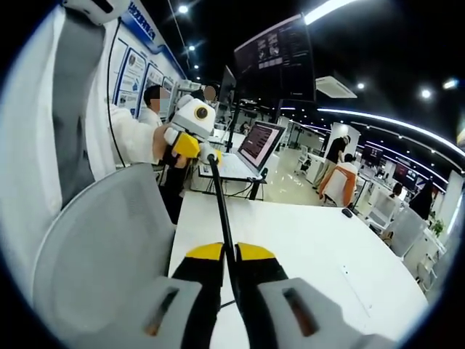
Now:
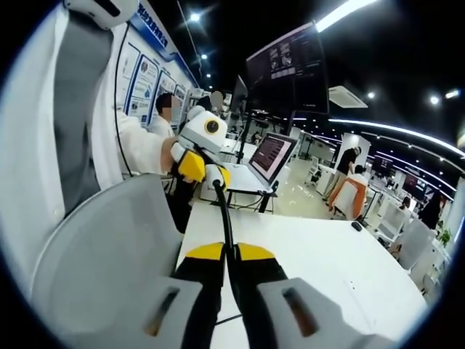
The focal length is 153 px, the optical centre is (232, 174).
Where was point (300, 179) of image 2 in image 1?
[290, 168]
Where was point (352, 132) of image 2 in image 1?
[342, 122]
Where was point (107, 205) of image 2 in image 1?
[101, 196]
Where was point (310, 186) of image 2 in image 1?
[300, 175]
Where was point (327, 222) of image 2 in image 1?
[318, 209]
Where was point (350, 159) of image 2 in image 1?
[339, 148]
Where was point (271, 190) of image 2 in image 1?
[260, 177]
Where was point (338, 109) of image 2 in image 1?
[326, 99]
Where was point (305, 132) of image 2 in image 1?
[294, 122]
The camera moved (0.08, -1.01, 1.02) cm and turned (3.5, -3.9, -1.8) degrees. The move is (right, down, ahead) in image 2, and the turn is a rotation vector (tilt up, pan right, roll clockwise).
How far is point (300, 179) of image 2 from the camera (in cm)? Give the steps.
Match in image 1: (290, 168)
Lens distortion: too large to triangulate
Depth: about 457.1 cm
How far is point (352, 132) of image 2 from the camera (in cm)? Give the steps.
Match in image 1: (342, 122)
Lens distortion: too large to triangulate
Depth: about 442.0 cm
